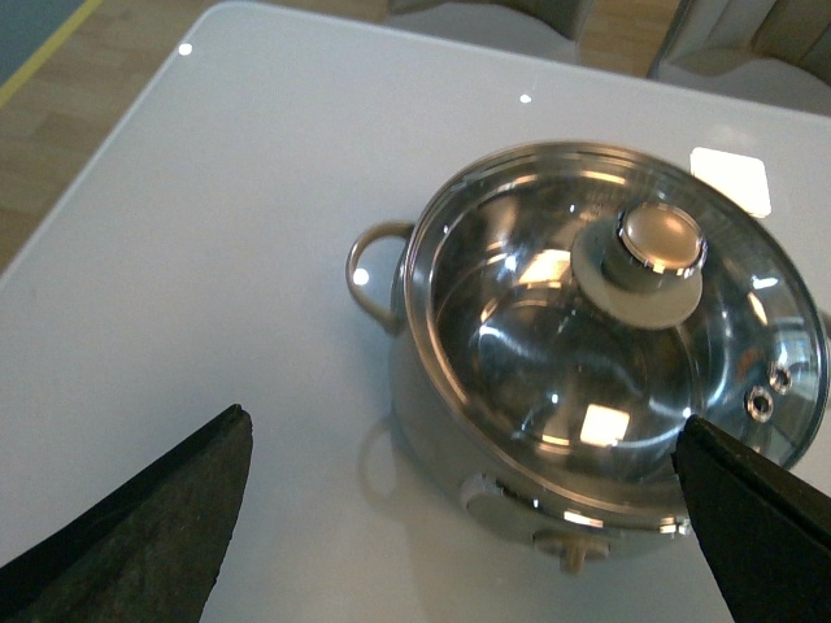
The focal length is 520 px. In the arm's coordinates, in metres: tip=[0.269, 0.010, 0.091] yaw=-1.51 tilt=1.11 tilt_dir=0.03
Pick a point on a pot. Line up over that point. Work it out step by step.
Pot: at (587, 299)
Going straight down, the gripper lands at: (383, 590)
Gap right in the picture ≈ 0.094 m
Gap up in the picture ≈ 0.123 m
Picture right, in the arm's axes = (cos(yaw), sin(yaw)) = (cos(-1.51), sin(-1.51)) = (0.061, -0.998)
Picture up, in the arm's axes = (-sin(yaw), cos(yaw)) = (0.998, 0.061)
Move = gap right × picture right + gap up × picture up = 0.094 × (0.061, -0.998) + 0.123 × (0.998, 0.061) = (0.128, -0.086) m
Goal = tip + move = (0.269, 0.010) + (0.128, -0.086) = (0.397, -0.076) m
Distance to move = √(0.128² + (-0.086)²) = 0.154 m
Already lined up (within 0.02 m)? 0.154 ≥ 0.02, so no
